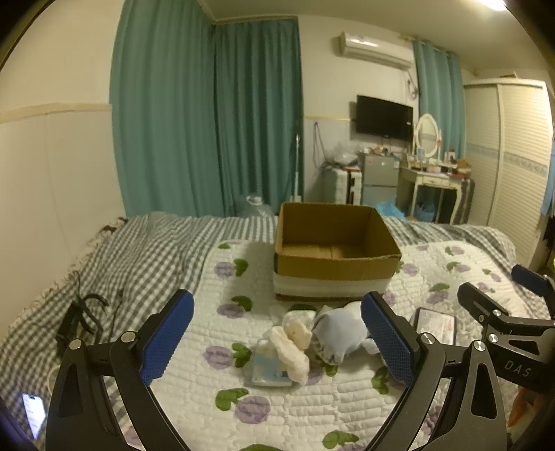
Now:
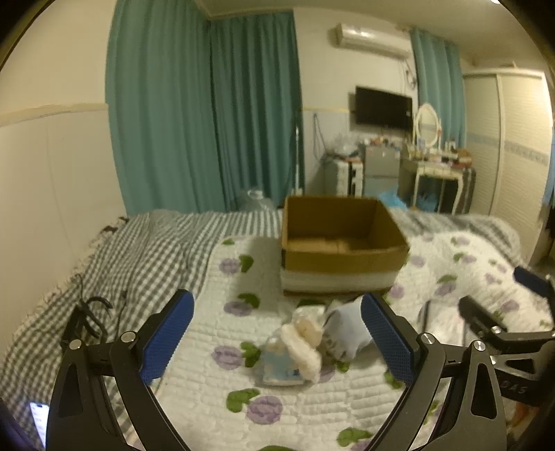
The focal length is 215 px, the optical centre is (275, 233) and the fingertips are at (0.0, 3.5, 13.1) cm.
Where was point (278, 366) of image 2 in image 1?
[267, 367]
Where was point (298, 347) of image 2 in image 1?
[287, 350]
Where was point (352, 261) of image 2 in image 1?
[345, 268]
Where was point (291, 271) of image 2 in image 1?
[283, 276]
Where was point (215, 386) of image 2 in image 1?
[205, 385]
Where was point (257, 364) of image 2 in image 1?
[246, 365]
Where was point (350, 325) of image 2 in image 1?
[339, 330]
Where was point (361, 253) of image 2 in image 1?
[353, 260]
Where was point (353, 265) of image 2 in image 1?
[345, 272]
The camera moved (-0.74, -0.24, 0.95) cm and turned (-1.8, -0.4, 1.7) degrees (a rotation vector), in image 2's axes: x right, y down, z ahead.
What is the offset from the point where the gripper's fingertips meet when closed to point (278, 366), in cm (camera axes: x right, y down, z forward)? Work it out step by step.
Match in image 1: (267, 367)
Lens distortion: too large to triangulate
Depth by eye ≈ 23.7 cm
Right of the camera ≈ 0.4 cm
Down from the camera ≈ 17.1 cm
Offset = (right, down, depth) − fingertips = (0.4, 17.1, 23.7) − (0.0, 3.5, 13.1) = (0.4, 13.6, 10.6) cm
If I closed now, would that point be between the fingertips? no
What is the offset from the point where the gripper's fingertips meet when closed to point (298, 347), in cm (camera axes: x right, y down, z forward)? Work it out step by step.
Match in image 1: (287, 350)
Lens distortion: too large to triangulate
Depth by eye ≈ 22.3 cm
Right of the camera ≈ 2.7 cm
Down from the camera ≈ 13.3 cm
Offset = (right, down, depth) − fingertips = (2.7, 13.3, 22.3) − (0.0, 3.5, 13.1) = (2.7, 9.8, 9.2) cm
If I closed now, would that point be between the fingertips? no
